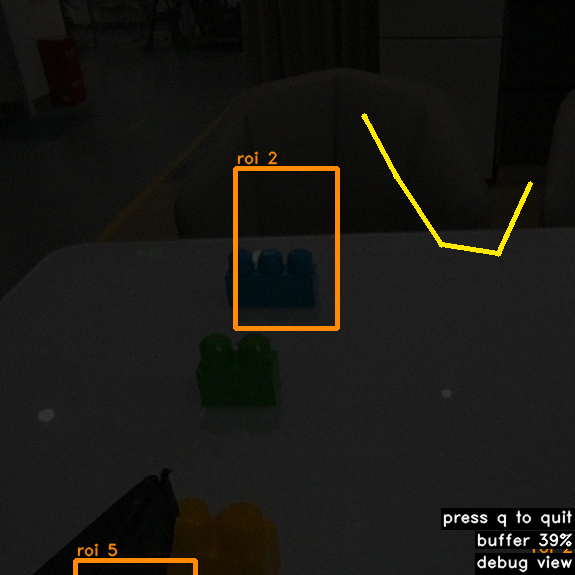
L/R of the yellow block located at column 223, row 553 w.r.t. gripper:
left
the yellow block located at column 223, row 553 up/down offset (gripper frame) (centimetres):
down by 22
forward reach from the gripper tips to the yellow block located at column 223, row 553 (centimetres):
18
